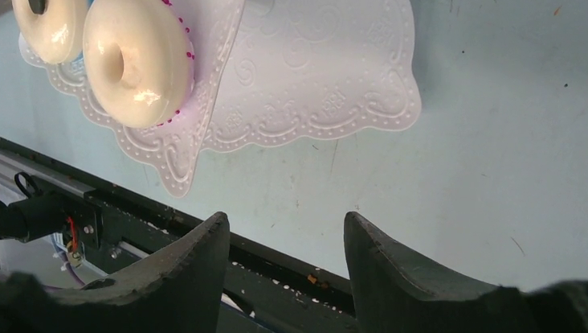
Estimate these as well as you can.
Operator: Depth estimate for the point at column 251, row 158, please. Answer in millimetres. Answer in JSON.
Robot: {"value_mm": 345}
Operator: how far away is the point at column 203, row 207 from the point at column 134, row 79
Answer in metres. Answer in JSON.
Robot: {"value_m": 0.247}
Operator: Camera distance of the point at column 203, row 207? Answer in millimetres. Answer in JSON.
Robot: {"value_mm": 393}
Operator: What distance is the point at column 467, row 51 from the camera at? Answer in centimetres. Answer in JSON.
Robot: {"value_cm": 23.7}
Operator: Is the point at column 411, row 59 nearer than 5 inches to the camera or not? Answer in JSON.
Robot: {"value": false}
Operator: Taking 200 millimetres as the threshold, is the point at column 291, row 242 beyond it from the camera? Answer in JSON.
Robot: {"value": true}
